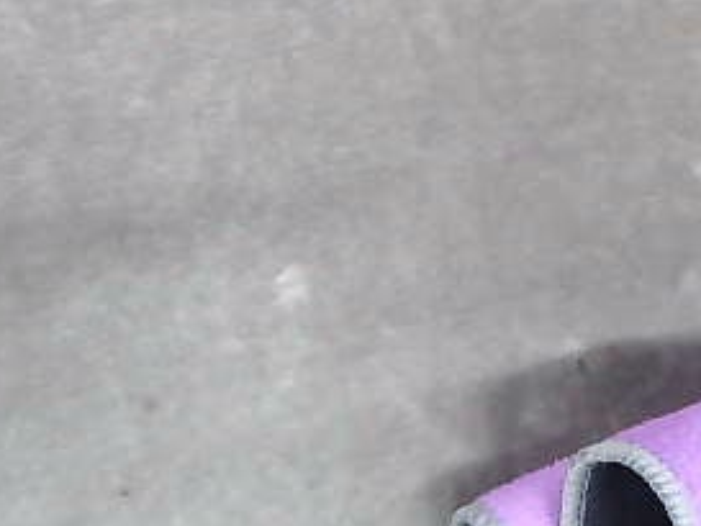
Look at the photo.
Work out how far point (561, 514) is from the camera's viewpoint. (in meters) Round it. 0.27 m
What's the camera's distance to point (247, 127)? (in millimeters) 293 mm
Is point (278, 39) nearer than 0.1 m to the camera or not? nope
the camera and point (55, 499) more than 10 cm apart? yep
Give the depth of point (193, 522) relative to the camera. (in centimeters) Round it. 27 cm
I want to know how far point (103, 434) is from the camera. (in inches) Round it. 11 in
